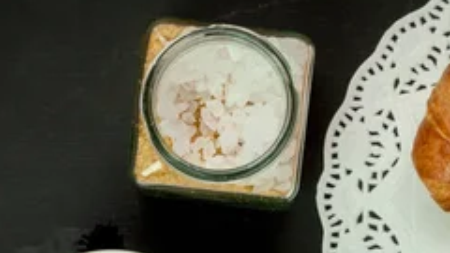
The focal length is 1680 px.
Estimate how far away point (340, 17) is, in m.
0.702
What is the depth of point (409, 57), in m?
0.691
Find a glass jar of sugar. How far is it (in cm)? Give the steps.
Location: (222, 113)
Opposite edges: (212, 197), (233, 27)
Span in the image = √((233 − 212)² + (197 − 27)²) = 171 px
Physical span ≈ 6.7 cm
Depth = focal length × physical span ÷ span in the image = 1680 × 6.7 ÷ 171 = 65.8 cm
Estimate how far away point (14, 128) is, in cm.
70.1
